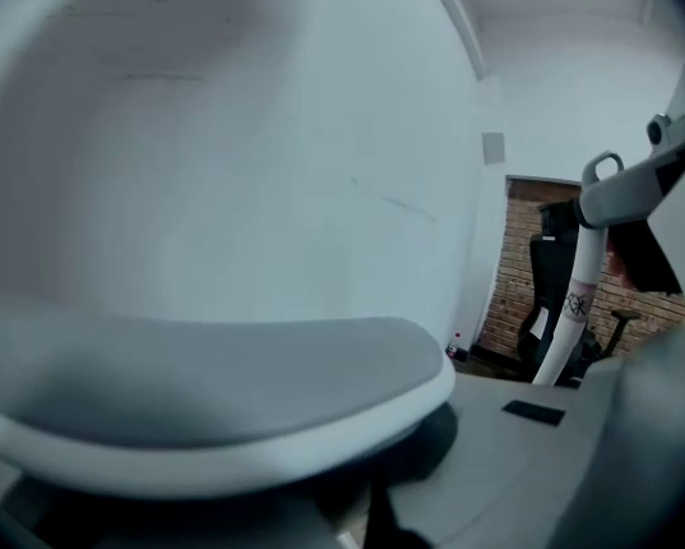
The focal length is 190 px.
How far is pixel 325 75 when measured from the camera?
0.17 meters

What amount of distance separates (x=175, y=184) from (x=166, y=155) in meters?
0.02

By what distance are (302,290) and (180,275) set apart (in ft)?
0.44

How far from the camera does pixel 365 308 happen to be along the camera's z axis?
0.34 meters

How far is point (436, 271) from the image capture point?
0.62 meters

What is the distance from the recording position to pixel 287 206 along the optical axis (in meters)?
0.19

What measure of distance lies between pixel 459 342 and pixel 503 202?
104.7cm

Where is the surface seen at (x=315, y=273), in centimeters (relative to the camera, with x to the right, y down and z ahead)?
(-3.3, -0.1, 23.9)

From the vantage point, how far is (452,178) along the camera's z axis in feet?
1.85

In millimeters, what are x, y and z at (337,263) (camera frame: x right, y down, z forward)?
(-7, -15, 263)

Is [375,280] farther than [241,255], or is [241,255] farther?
[375,280]

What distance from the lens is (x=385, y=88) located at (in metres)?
0.24

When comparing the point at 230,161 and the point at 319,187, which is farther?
the point at 319,187

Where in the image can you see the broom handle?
(578,284)

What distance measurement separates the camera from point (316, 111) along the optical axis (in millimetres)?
176

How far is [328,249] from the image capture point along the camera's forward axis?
0.24 meters

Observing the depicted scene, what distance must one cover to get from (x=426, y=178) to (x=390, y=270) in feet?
0.82

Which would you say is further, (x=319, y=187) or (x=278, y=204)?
(x=319, y=187)
